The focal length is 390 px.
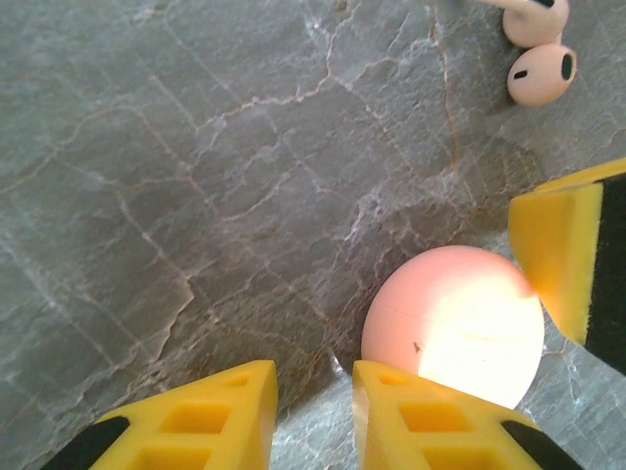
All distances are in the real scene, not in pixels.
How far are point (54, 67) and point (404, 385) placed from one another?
0.091m

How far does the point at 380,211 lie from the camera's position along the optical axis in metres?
0.100

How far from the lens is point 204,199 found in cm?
8.3

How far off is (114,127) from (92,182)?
1.2cm

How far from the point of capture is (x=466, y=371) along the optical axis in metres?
0.092

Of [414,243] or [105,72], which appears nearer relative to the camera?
[105,72]

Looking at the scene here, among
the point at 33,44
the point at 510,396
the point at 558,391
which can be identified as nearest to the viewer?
the point at 33,44

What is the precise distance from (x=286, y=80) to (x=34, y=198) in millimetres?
56

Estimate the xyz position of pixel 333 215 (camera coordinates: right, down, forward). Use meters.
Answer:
(0.006, -0.005, 0.095)

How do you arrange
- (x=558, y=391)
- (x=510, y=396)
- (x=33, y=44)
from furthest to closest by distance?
(x=558, y=391), (x=510, y=396), (x=33, y=44)

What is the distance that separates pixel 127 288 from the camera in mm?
80

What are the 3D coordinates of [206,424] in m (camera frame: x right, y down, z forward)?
(-0.018, 0.034, 0.069)

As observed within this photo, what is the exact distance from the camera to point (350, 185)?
9.6 cm

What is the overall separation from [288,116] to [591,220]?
66mm

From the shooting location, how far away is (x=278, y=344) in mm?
94

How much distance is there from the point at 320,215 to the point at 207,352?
0.041 m

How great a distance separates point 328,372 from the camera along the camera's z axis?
0.100 metres

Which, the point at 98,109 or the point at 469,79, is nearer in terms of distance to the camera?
the point at 98,109

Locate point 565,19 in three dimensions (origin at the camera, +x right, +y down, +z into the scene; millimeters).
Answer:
(66, -56, 98)

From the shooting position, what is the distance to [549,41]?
0.333 feet

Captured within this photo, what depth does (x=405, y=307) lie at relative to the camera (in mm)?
91
